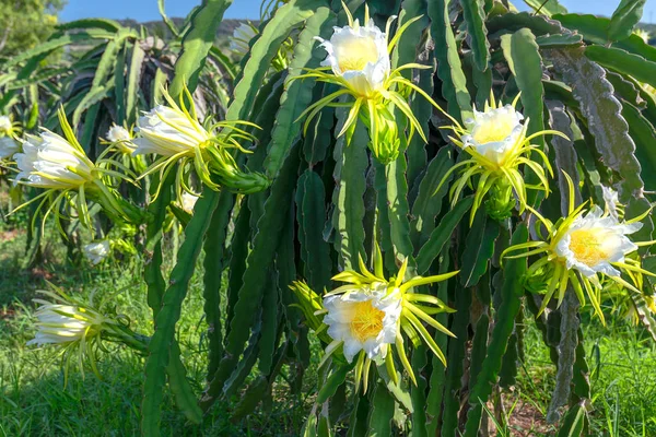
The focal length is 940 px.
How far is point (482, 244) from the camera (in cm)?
195.1
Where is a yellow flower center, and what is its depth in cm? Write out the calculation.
Position in the image: (588, 246)
Opposite edges: (574, 231), (601, 261)
Apparent size = sqrt((601 - 574)^2 + (261 - 231)^2) = 40 px
True size: about 7.6 cm
Distance = focal length * true size / apparent size = 940 * 7.6 / 40 = 178.6 cm
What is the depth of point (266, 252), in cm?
212.4
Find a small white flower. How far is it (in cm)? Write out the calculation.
Position in the image: (596, 244)
Opposite edges: (558, 255), (641, 226)
Apparent size = sqrt((641 - 558)^2 + (255 - 226)^2) = 88 px
True size: about 16.3 cm
Distance = focal length * true size / apparent size = 940 * 16.3 / 88 = 174.1 cm
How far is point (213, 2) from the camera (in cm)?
223.8
